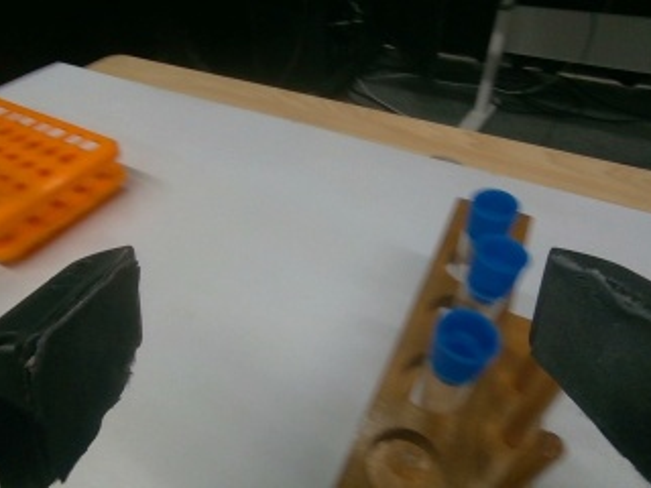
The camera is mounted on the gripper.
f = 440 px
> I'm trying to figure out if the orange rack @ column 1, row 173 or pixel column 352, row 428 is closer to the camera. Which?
Pixel column 352, row 428
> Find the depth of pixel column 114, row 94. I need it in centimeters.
51.4 cm
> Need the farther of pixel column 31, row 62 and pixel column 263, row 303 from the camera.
Pixel column 31, row 62
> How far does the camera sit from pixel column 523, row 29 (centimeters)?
146.3 cm
